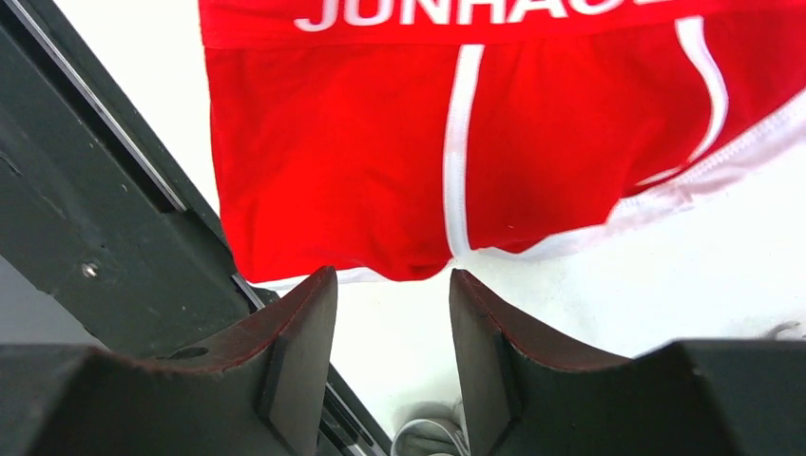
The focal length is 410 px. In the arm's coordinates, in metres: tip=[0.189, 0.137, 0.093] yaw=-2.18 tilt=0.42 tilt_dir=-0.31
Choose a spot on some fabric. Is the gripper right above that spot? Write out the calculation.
Fabric: pixel (440, 128)
Spot straight below the gripper: (410, 207)
Error right in the picture ≈ 0.013 m
Error up in the picture ≈ 0.037 m
Picture right, in the arm's axes = (cos(yaw), sin(yaw)) = (cos(-2.18), sin(-2.18)) = (-0.572, -0.820)
Picture up, in the arm's axes = (-sin(yaw), cos(yaw)) = (0.820, -0.572)
Move = error right · picture right + error up · picture up = 0.013 · (-0.572, -0.820) + 0.037 · (0.820, -0.572) = (0.023, -0.032) m
New position = tip + move = (0.189, 0.137) + (0.023, -0.032) = (0.212, 0.105) m
Length of the move = √(0.023² + (-0.032)²) = 0.039 m
Lined up (within 0.02 m)? 0.039 ≥ 0.02, so no
